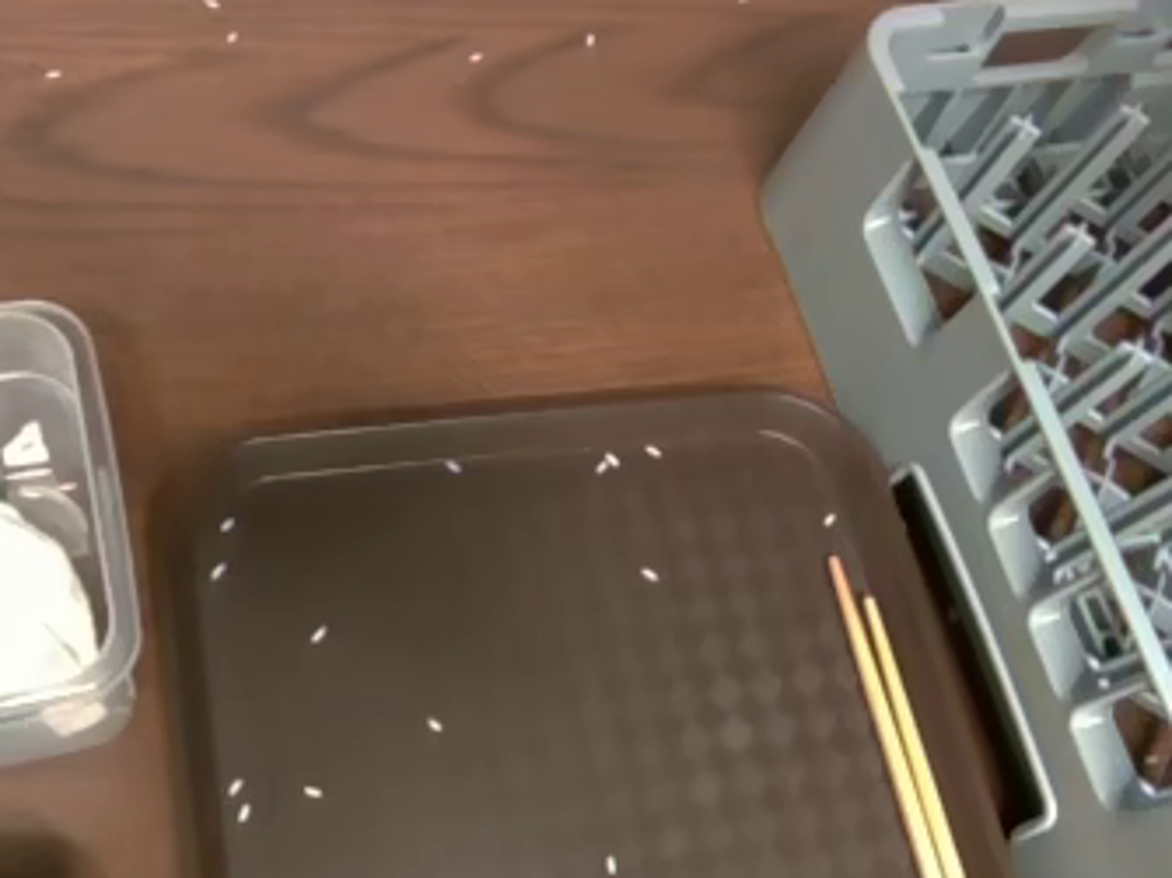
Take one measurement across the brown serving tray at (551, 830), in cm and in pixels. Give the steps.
Physical size ≈ 30.2 cm
Opposite edges: (201, 853), (993, 792)
Size in pixels = sqrt((993 - 201)^2 + (853 - 792)^2) = 794 px
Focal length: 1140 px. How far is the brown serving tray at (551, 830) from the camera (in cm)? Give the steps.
Distance from the camera = focal length * physical size / size in pixels = 1140 * 30.2 / 794 = 43.4 cm
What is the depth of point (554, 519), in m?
0.46
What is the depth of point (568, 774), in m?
0.43
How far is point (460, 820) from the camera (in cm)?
41.5
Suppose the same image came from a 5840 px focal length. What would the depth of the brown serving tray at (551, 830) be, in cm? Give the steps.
Distance from the camera = focal length * physical size / size in pixels = 5840 * 30.2 / 794 = 222.1 cm
